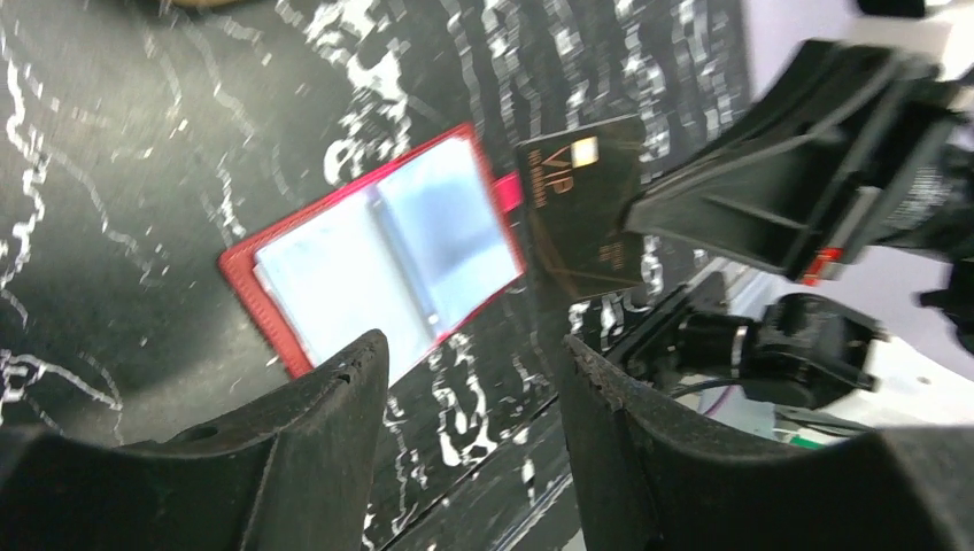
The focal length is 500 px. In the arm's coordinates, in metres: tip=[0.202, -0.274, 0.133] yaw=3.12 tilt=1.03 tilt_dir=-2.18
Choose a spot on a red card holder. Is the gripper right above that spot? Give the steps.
Red card holder: at (238, 263)
Spot straight below the gripper: (309, 302)
Gap right in the picture: about -0.029 m
Gap up in the picture: about 0.019 m
Picture right, in the arm's axes = (cos(yaw), sin(yaw)) = (cos(3.12), sin(3.12)) = (-1.000, 0.022)
Picture up, in the arm's axes = (-sin(yaw), cos(yaw)) = (-0.022, -1.000)
Move = gap right * picture right + gap up * picture up = -0.029 * (-1.000, 0.022) + 0.019 * (-0.022, -1.000) = (0.029, -0.020) m
Target = tip + move = (0.202, -0.274) + (0.029, -0.020) = (0.231, -0.294) m
Distance to move = sqrt(0.029^2 + (-0.020)^2) = 0.035 m
Lined up (within 0.02 m)? 0.035 >= 0.02, so no
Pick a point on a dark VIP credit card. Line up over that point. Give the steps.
Dark VIP credit card: at (579, 169)
Spot straight below the gripper: (309, 302)
Gap right in the picture: about 0.079 m
Gap up in the picture: about 0.059 m
Picture right, in the arm's axes = (cos(yaw), sin(yaw)) = (cos(3.12), sin(3.12)) = (-1.000, 0.022)
Picture up, in the arm's axes = (-sin(yaw), cos(yaw)) = (-0.022, -1.000)
Move = gap right * picture right + gap up * picture up = 0.079 * (-1.000, 0.022) + 0.059 * (-0.022, -1.000) = (-0.080, -0.057) m
Target = tip + move = (0.202, -0.274) + (-0.080, -0.057) = (0.122, -0.331) m
Distance to move = sqrt((-0.080)^2 + (-0.057)^2) = 0.098 m
Lined up before the move (within 0.02 m)? 0.098 >= 0.02, so no
